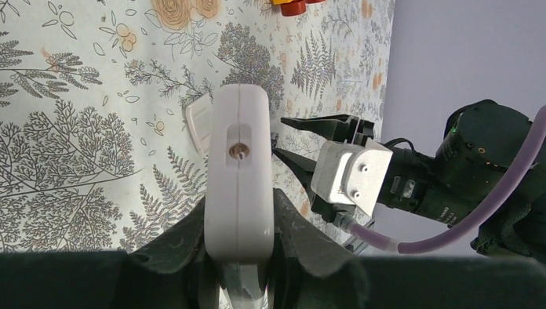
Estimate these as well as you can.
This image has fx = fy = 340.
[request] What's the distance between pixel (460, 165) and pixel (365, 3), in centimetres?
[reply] 48.5 centimetres.
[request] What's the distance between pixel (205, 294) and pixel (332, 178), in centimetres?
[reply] 17.4 centimetres.
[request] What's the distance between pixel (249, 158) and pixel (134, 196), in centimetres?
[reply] 18.1 centimetres.
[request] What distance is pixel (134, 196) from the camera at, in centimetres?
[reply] 24.0 centimetres.
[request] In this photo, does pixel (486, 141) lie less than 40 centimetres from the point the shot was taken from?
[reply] Yes.
